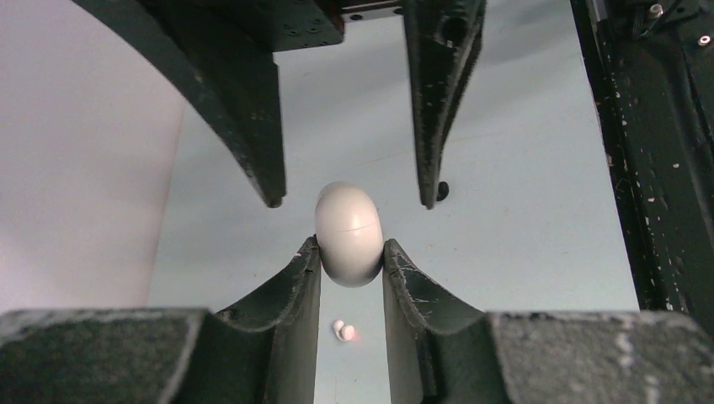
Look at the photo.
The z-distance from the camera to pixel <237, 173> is 24.4in.
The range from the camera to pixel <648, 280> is 12.6in.
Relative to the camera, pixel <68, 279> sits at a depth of 21.4in.
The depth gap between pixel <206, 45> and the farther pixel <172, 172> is 22.7in.
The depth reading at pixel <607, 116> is 14.8in.
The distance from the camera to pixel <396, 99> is 20.0in.
